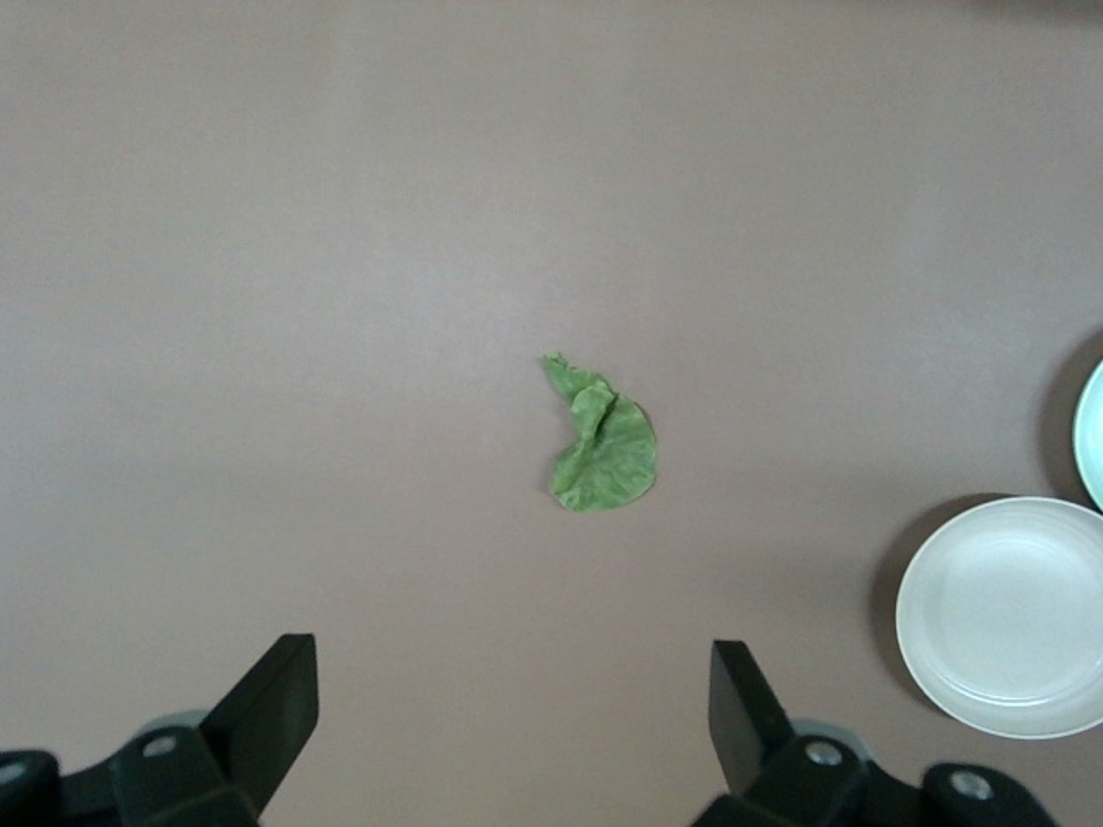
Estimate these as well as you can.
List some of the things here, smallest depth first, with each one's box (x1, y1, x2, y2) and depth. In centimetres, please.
1. white plate: [896, 498, 1103, 739], 54.9 cm
2. green lettuce leaf: [543, 353, 657, 512], 59.1 cm

